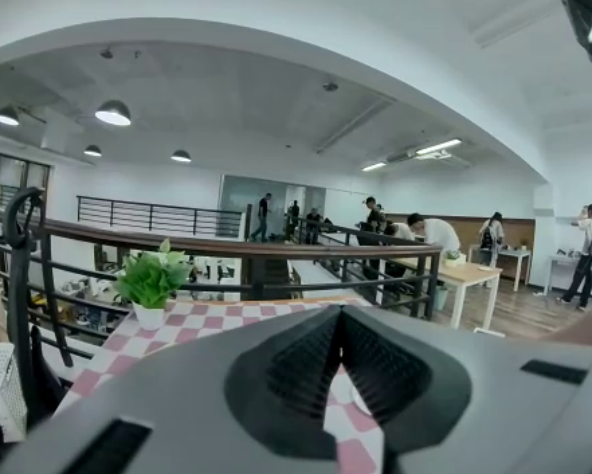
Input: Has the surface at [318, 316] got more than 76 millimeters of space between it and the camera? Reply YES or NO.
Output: YES
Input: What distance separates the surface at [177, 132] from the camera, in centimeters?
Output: 506.8 centimeters
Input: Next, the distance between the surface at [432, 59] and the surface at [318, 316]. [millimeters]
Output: 2155 millimeters
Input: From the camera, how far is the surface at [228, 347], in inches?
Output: 2.9 inches
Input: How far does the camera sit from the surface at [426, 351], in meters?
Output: 0.059 meters
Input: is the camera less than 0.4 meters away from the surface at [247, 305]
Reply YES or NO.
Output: NO
